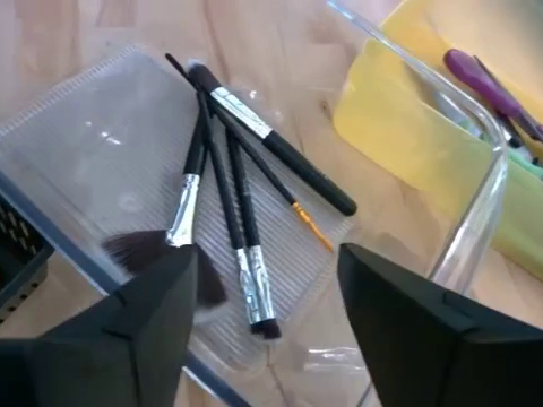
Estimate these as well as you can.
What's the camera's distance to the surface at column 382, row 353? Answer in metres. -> 0.084 m
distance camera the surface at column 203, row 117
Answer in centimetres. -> 24.6 cm
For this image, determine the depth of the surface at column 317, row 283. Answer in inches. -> 8.7 in
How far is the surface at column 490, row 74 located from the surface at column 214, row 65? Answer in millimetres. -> 241 mm
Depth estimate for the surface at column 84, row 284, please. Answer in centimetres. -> 18.8 cm
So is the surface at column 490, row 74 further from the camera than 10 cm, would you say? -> yes
